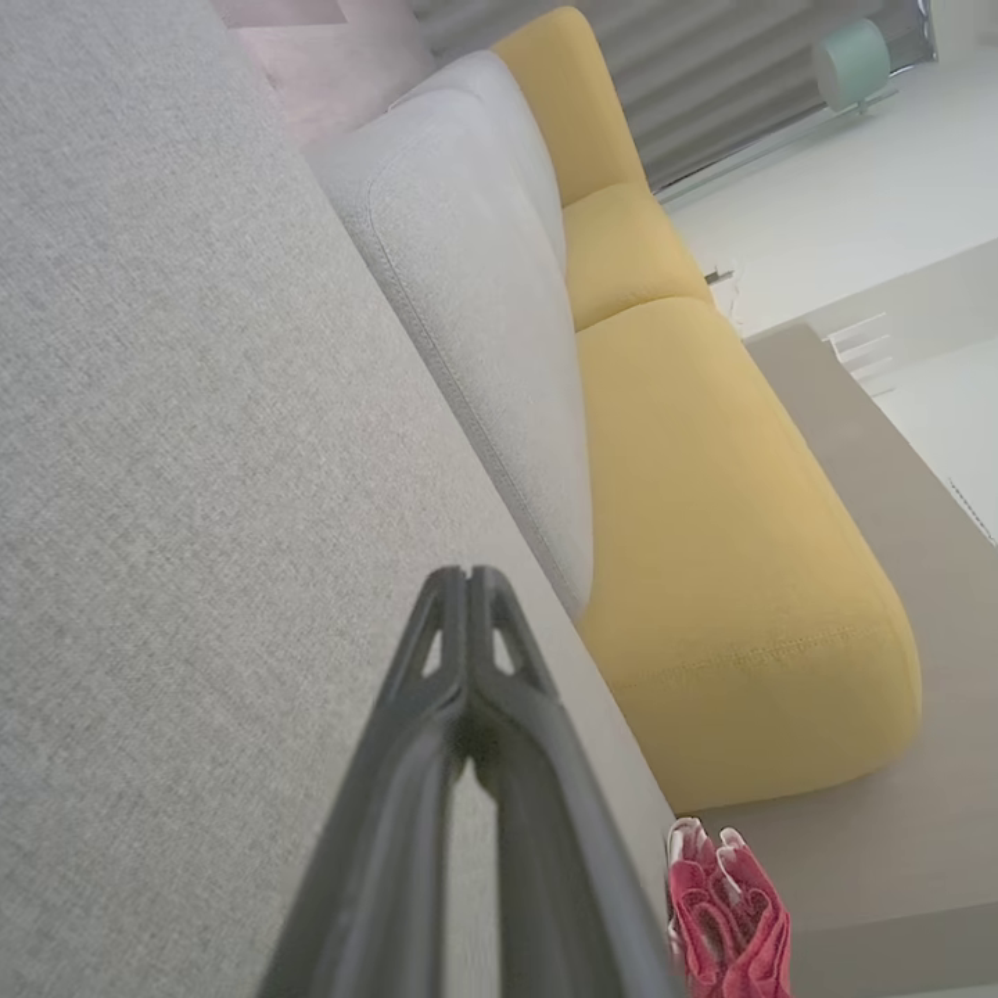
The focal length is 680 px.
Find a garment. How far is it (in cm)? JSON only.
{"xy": [727, 915], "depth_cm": 49.2}
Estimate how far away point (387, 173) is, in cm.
64.9
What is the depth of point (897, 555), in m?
1.13
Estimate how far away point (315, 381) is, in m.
0.28
